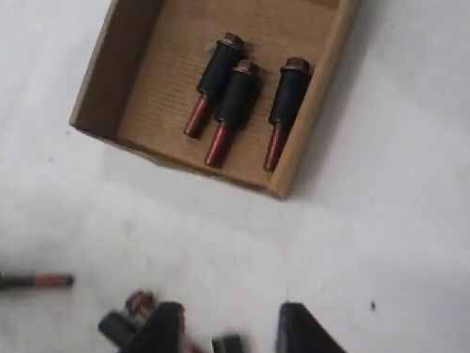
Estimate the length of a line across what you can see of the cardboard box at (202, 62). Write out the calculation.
True span ≈ 15.8 cm
Edges: (103, 28), (321, 104)
Span in the image = √((321 - 103)² + (104 - 28)²) = 231 px
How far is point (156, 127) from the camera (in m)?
0.345
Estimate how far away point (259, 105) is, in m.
0.319
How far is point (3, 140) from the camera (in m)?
0.392
